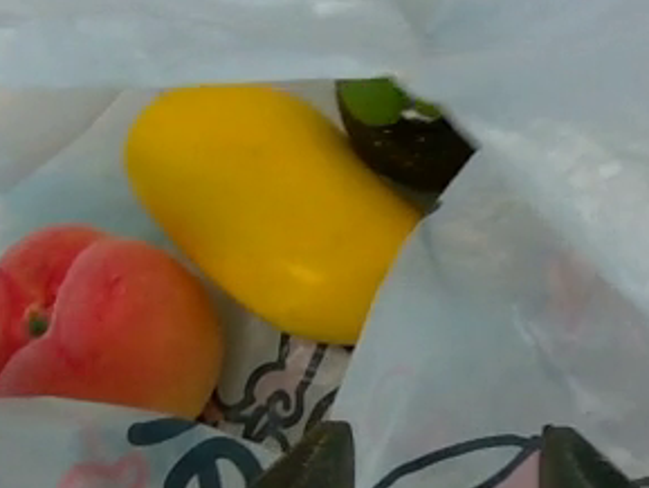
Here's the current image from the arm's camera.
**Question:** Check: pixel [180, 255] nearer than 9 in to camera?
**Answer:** No

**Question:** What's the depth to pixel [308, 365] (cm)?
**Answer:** Somewhere near 29.4 cm.

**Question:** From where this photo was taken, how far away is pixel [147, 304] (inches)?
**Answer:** 10.9 in, roughly.

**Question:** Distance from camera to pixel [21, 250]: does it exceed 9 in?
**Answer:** Yes

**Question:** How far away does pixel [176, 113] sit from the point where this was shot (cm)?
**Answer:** Pixel [176, 113] sits about 29.1 cm away.

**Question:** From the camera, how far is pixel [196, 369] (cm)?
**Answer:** 28.4 cm, roughly.

